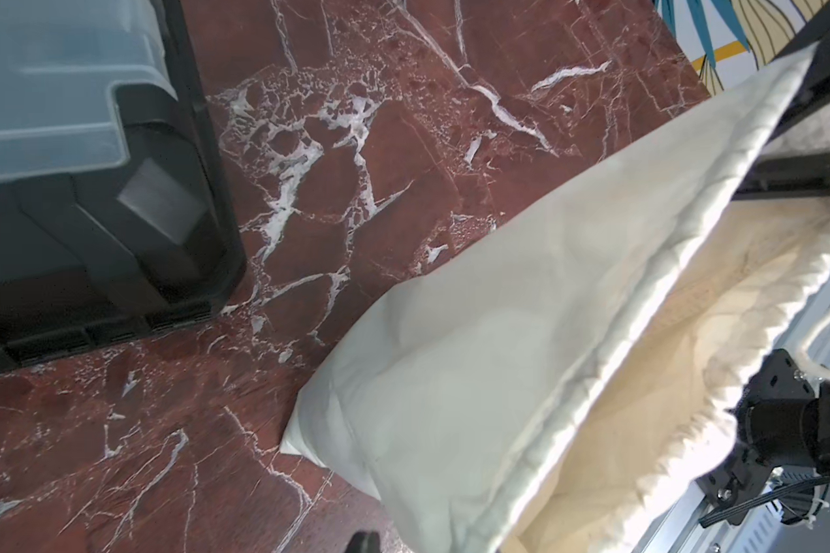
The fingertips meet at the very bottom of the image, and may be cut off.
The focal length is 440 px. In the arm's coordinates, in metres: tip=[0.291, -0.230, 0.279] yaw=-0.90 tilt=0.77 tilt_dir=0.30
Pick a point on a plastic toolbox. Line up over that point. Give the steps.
Plastic toolbox: pixel (15, 223)
Going straight down, the gripper lands at: (307, 453)
Error right in the image ≈ -0.121 m
Error up in the image ≈ 0.089 m
Image right, in the arm's axes = (cos(yaw), sin(yaw)) = (cos(-0.90), sin(-0.90)) = (0.622, -0.783)
Image up, in the arm's axes = (-sin(yaw), cos(yaw)) = (0.783, 0.622)
Move = error right · image right + error up · image up = -0.121 · (0.622, -0.783) + 0.089 · (0.783, 0.622) = (-0.006, 0.150) m
Goal = tip + move = (0.291, -0.230) + (-0.006, 0.150) = (0.285, -0.080) m
Distance to move = √((-0.006)² + 0.150²) = 0.150 m
Lined up already (within 0.02 m)? 0.150 ≥ 0.02, so no
